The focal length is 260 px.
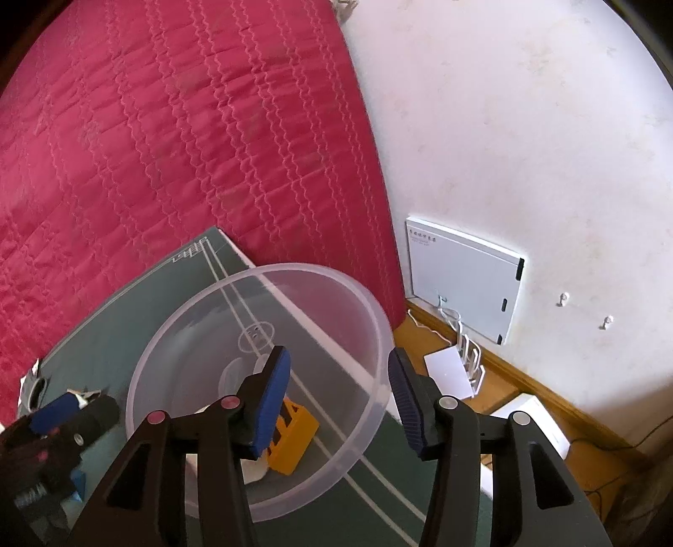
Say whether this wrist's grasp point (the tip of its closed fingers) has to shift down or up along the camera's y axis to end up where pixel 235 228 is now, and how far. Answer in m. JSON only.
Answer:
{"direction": "up", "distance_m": 0.165}

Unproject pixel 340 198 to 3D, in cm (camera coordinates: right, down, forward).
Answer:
(0.8, -23.2, 67.4)

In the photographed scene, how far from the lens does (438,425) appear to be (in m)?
0.069

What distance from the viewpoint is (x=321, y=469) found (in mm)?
96

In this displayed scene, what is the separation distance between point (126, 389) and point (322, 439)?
236mm

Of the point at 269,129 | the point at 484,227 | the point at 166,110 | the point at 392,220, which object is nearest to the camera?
the point at 166,110

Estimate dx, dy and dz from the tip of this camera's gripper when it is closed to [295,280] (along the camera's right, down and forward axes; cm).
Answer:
(-3.9, -4.1, 10.9)

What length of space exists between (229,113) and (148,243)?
0.327 metres

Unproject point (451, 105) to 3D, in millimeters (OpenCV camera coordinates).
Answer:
(256, -401, 438)

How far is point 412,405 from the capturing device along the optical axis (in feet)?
0.255

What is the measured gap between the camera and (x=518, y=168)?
403 millimetres

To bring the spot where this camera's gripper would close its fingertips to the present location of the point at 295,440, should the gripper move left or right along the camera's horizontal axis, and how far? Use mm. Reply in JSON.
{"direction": "left", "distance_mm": 24}

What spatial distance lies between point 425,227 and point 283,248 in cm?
41.3

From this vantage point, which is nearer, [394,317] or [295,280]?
[295,280]

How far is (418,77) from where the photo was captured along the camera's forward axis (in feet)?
1.468

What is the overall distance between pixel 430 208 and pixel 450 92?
34.2 centimetres

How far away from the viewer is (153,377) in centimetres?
18.2

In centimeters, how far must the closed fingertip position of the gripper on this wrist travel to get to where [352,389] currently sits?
4.9

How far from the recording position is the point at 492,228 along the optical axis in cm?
54.7

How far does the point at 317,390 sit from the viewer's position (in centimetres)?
17.0

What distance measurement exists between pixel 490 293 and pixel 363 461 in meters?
0.663

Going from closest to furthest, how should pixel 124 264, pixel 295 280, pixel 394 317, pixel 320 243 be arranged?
pixel 295 280 → pixel 124 264 → pixel 320 243 → pixel 394 317

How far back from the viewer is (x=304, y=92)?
498mm

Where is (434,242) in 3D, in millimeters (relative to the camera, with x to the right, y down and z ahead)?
(288, -128, 730)

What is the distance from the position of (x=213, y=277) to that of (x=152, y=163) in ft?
1.028

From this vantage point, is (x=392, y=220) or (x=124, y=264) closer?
(x=124, y=264)

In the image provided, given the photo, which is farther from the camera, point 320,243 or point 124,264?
point 320,243
